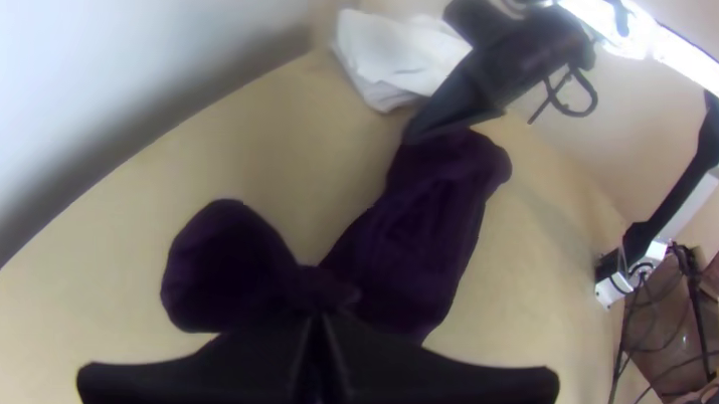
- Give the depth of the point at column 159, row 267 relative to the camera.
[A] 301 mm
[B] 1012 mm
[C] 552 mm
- [A] 301 mm
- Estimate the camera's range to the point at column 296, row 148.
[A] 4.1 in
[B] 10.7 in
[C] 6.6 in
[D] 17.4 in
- [D] 17.4 in
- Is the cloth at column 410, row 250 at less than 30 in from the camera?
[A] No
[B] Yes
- [B] Yes
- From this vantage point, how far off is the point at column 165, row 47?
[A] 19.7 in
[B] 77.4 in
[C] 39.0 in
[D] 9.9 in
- [A] 19.7 in
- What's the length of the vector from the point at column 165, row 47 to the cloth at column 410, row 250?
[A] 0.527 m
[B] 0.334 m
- [A] 0.527 m
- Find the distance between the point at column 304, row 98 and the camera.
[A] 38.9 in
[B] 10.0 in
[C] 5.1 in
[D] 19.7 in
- [D] 19.7 in
